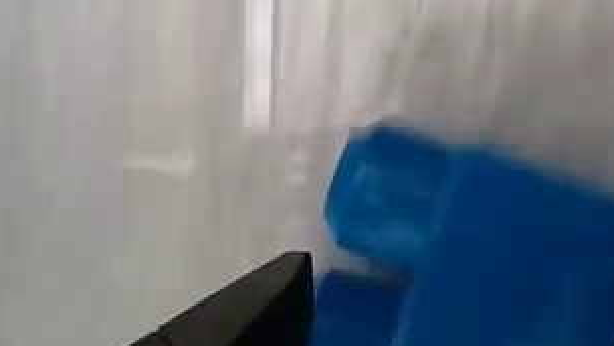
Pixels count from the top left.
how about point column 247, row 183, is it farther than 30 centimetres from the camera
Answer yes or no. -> No.
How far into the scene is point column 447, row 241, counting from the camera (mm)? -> Roughly 108 millimetres.
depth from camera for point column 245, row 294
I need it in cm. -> 9.0 centimetres or so.
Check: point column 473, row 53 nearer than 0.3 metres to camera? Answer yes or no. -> Yes.
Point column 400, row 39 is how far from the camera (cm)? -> About 13.3 centimetres from the camera.
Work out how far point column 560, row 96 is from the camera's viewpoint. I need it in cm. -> About 12.8 centimetres from the camera.
